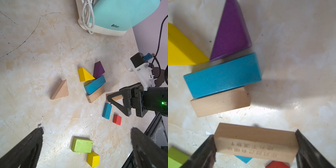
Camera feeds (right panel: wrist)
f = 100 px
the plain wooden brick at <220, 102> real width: 2.5 centimetres
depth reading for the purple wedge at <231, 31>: 8.6 centimetres
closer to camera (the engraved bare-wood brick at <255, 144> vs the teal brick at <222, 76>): the engraved bare-wood brick
